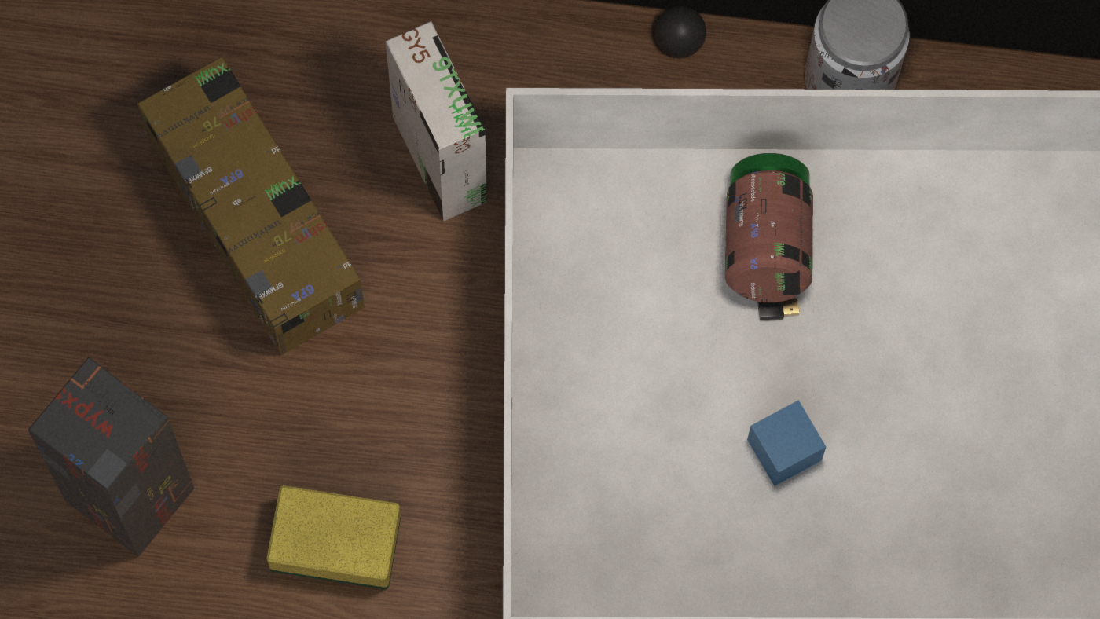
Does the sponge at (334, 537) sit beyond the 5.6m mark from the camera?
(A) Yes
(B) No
(B) No
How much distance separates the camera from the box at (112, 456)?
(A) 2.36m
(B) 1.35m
(A) 2.36m
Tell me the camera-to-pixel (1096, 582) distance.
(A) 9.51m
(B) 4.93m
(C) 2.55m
(C) 2.55m
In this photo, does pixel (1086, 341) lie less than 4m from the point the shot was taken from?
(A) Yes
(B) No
(A) Yes
